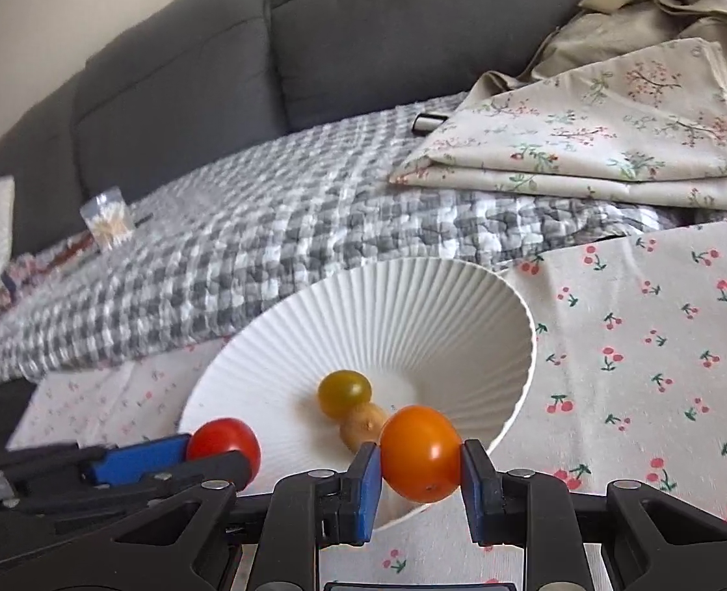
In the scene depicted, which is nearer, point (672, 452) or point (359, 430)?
point (672, 452)

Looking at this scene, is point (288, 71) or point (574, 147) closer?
point (574, 147)

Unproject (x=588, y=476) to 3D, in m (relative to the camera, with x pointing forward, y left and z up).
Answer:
(0.194, -0.102, -0.082)

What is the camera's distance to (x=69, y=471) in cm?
18.6

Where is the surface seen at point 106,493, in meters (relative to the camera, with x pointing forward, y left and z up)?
(0.142, 0.092, -0.066)

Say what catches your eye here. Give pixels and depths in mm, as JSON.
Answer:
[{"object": "orange tomato", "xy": [421, 453], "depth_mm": 131}]

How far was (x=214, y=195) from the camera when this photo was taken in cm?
66.4

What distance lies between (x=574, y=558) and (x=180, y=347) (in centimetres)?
43.6

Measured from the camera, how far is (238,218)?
19.32 inches

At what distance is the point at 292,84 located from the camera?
2.824 ft

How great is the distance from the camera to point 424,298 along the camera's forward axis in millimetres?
315

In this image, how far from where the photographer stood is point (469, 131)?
44.4 cm

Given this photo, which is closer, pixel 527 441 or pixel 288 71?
pixel 527 441

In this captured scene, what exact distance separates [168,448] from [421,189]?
0.29 m

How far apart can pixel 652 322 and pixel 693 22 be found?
1.320 feet

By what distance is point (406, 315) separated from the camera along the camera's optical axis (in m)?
0.32

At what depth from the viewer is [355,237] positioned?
15.58 inches

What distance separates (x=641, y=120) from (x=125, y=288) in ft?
1.80
